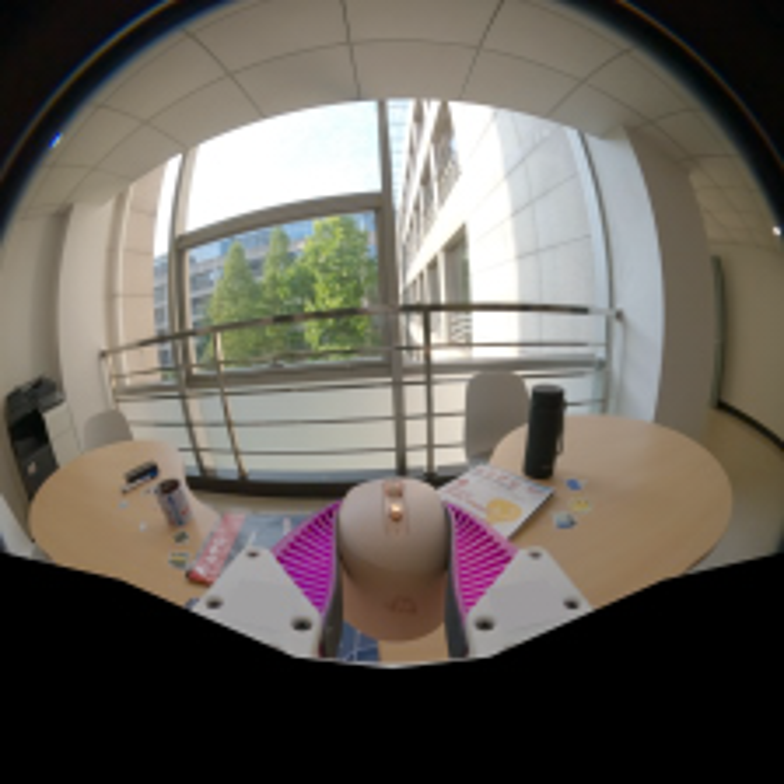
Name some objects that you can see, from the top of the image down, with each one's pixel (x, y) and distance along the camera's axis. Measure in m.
1. white chair: [495, 400]; 1.385 m
2. black cylindrical speaker: [544, 446]; 0.628 m
3. white magazine: [495, 495]; 0.595 m
4. dark patterned cup: [169, 495]; 0.481 m
5. small yellow sticker: [579, 505]; 0.521 m
6. small blue sticker: [565, 519]; 0.491 m

